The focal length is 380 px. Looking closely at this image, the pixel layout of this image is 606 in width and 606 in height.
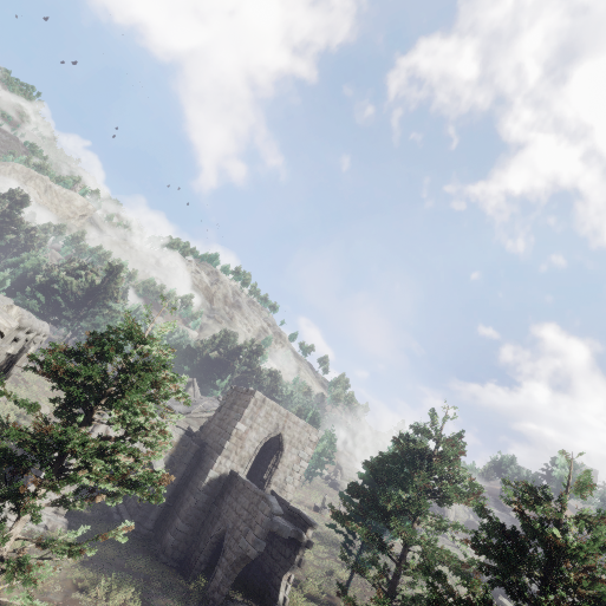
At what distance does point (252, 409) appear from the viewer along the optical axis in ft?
80.7

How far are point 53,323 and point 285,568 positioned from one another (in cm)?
4160

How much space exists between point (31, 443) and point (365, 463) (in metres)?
13.5

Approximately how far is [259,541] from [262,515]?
1.06 metres

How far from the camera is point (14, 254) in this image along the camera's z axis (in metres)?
68.8

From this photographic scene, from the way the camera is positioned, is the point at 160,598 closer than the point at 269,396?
Yes

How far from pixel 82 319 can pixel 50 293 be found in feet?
24.2

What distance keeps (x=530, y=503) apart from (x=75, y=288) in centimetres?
4861

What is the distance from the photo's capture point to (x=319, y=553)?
3079 cm

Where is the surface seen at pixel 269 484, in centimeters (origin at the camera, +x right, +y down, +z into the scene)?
(-199, 1133, 2471)

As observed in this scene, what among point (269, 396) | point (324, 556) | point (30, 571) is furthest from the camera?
point (269, 396)

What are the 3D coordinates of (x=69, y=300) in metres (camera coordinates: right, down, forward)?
(-28.12, -0.42, 47.08)

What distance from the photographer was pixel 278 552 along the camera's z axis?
2127 cm

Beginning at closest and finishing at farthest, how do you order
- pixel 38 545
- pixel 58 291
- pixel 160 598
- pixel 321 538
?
1. pixel 38 545
2. pixel 160 598
3. pixel 321 538
4. pixel 58 291

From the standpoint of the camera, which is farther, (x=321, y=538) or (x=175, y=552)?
(x=321, y=538)

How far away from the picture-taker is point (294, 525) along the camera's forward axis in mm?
21489

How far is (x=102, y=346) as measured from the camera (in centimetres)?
1179

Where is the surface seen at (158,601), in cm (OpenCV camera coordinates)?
(-605, 1261, 1729)

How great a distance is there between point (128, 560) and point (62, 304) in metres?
33.8

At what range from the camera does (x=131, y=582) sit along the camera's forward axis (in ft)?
54.7

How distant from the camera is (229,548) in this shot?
19.2 metres

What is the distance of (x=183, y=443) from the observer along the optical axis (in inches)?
979
